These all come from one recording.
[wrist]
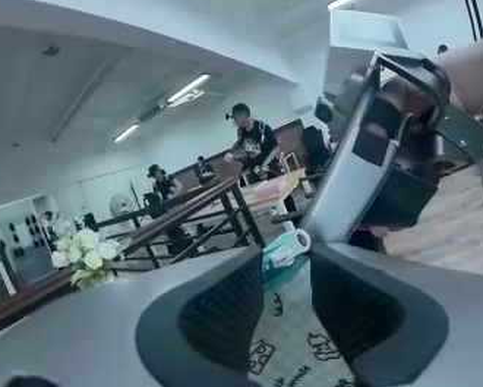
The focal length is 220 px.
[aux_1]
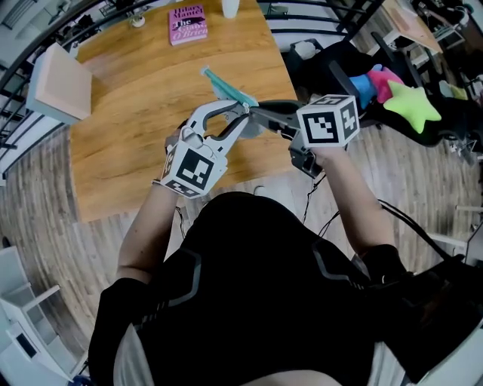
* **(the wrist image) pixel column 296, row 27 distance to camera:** 12.3 feet
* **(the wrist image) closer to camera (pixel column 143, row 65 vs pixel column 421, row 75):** Pixel column 421, row 75
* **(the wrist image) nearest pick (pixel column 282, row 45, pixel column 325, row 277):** Pixel column 325, row 277
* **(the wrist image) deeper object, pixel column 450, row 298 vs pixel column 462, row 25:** Pixel column 462, row 25
